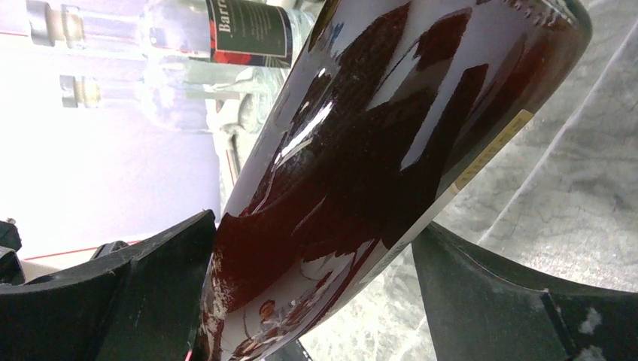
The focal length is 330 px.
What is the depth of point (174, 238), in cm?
10.8
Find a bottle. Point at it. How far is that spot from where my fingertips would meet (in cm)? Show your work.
Where the fingertips would meet: at (312, 220), depth: about 14.9 cm
Bottle: at (423, 77), depth: about 7.7 cm
Forward = object depth - fingertip depth = 7.7 - 14.9 = -7.2 cm
Right of the fingertips: about 2.9 cm
Down from the fingertips: about -4.3 cm
Total distance = sqrt(forward^2 + right^2 + down^2) = sqrt((-7.2)^2 + 2.9^2 + (-4.3)^2) = 8.9 cm
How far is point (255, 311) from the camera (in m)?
0.11
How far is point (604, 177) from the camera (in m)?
0.15
